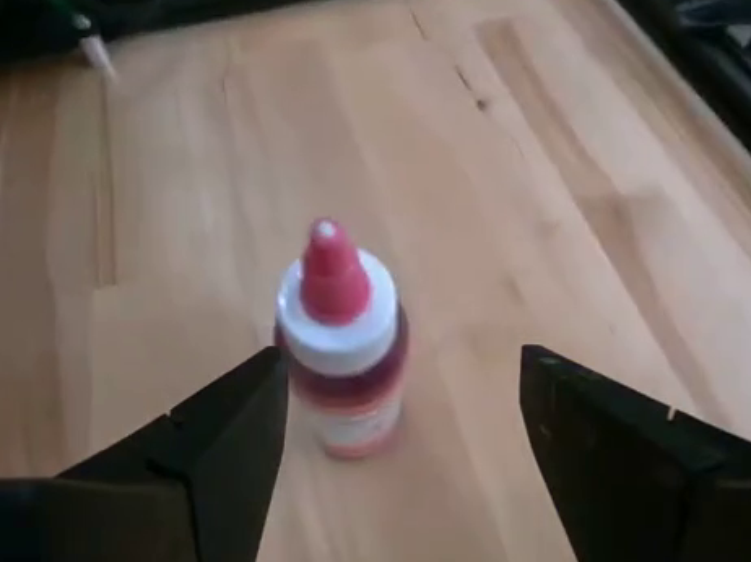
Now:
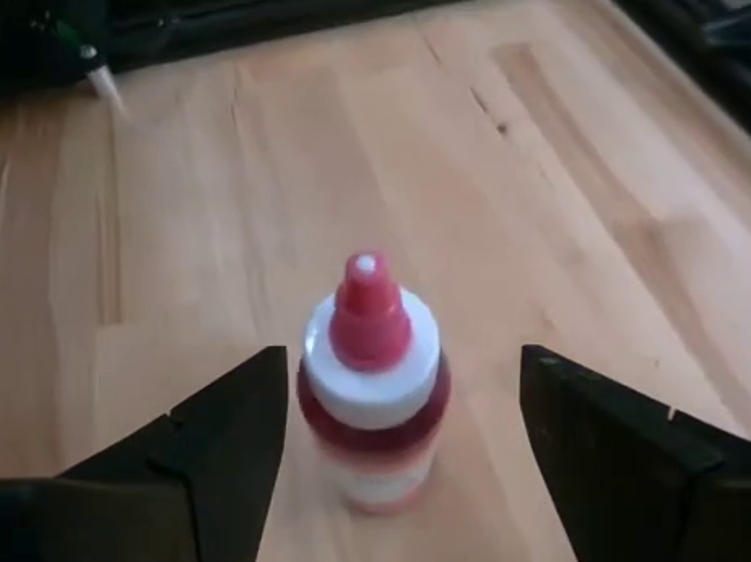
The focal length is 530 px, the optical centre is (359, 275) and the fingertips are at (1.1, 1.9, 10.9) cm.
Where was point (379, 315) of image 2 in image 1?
[340, 275]
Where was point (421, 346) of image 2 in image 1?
[380, 302]
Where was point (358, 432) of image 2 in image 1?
[325, 378]
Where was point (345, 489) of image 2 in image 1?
[320, 434]
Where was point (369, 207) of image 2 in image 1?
[354, 177]
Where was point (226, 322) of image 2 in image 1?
[216, 285]
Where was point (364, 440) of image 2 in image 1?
[332, 386]
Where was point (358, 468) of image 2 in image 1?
[329, 414]
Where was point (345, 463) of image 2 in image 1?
[317, 409]
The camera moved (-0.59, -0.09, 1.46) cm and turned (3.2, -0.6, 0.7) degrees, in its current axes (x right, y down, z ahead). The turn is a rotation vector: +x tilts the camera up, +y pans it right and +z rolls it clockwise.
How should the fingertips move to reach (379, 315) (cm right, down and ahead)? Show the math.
Same point in image 1: (340, 275)
Lens distortion: small
Without the rotation = (340, 275) rotated by (-3.2, 0.6, -0.7) degrees = (346, 305)
Parallax in x = 346 - 379 = -33 px
Pixels from centre = 346 - 359 = -13 px
Depth = (focal length · move right - pixels from centre · move ahead) / parallax = (530 · (-0.59) - (-13) · 1.46) / (-33) = (-312.7 - (-18.98)) / (-33) = -293.72 / (-33) = 8.9 cm
Right of the camera = (x - centre x) · depth / focal length = (379 - 359) · 8.9 / 530 = 0.3 cm
Down from the camera = (y - centre y) · depth / focal length = (315 - 275) · 8.9 / 530 = 0.7 cm
Offset = (right, down, depth) - fingertips = (0.3, 0.7, 8.9) - (1.1, 1.9, 10.9) = (-0.8, -1.2, -2.0) cm
Would the fingertips close on that exact spot? no
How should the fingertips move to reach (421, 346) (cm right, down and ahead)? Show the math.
Same point in image 1: (380, 302)
Lens distortion: small
Without the rotation = (380, 302) rotated by (-3.2, 0.6, -0.7) degrees = (386, 332)
Parallax in x = 386 - 421 = -35 px
Pixels from centre = 386 - 359 = 27 px
Depth = (focal length · move right - pixels from centre · move ahead) / parallax = (530 · (-0.59) - 27 · 1.46) / (-35) = (-312.7 - 39.42) / (-35) = -352.12 / (-35) = 10.1 cm
Right of the camera = (x - centre x) · depth / focal length = (421 - 359) · 10.1 / 530 = 1.2 cm
Down from the camera = (y - centre y) · depth / focal length = (346 - 275) · 10.1 / 530 = 1.4 cm
Offset = (right, down, depth) - fingertips = (1.2, 1.4, 10.1) - (1.1, 1.9, 10.9) = (0.1, -0.5, -0.8) cm
Would the fingertips close on that exact spot? yes
